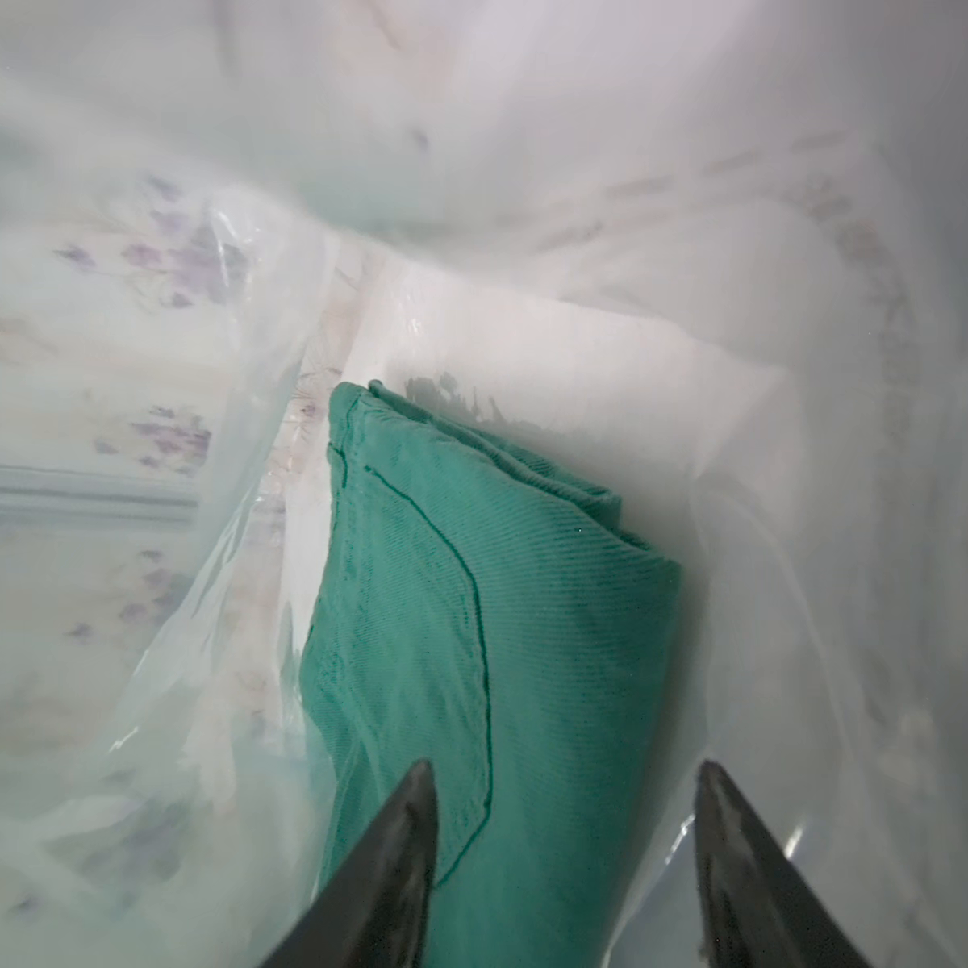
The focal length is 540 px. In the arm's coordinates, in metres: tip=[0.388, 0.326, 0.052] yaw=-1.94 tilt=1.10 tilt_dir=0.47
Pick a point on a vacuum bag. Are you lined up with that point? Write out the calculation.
Vacuum bag: at (864, 502)
Spot straight below the gripper: (730, 748)
Offset right in the image ≈ 0.033 m
Offset up in the image ≈ 0.047 m
Image right, in the arm's axes = (cos(yaw), sin(yaw)) = (cos(-1.94), sin(-1.94)) = (-0.361, -0.933)
Image up, in the arm's axes = (-sin(yaw), cos(yaw)) = (0.933, -0.361)
Move = offset right × image right + offset up × image up = 0.033 × (-0.361, -0.933) + 0.047 × (0.933, -0.361) = (0.032, -0.048) m
Target = tip + move = (0.388, 0.326) + (0.032, -0.048) = (0.420, 0.278) m
Distance to move = √(0.032² + (-0.048)²) = 0.058 m
Lined up (within 0.02 m)? 0.058 ≥ 0.02, so no
